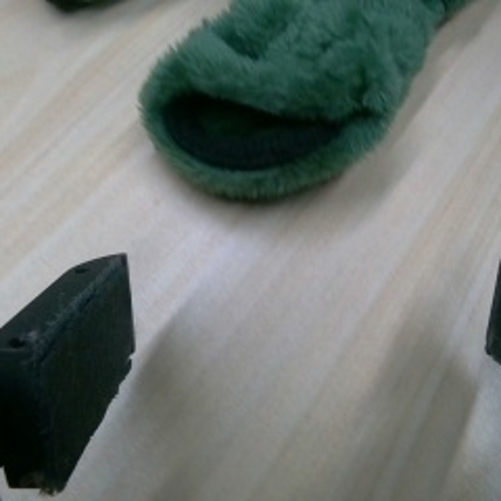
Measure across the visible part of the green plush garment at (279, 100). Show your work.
True span ≈ 6.8 cm
Edges: (140, 100), (401, 100)
Span in pixels = 401 - 140 = 261 px
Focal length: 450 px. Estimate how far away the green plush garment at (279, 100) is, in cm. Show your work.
Distance from the camera = focal length * true span / span in pixels = 450 * 6.8 / 261 = 11.7 cm
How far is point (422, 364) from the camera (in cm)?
10.9
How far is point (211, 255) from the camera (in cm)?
12.0
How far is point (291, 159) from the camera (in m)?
0.115
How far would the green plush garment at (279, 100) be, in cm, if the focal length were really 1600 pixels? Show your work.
Distance from the camera = focal length * true span / span in pixels = 1600 * 6.8 / 261 = 41.7 cm
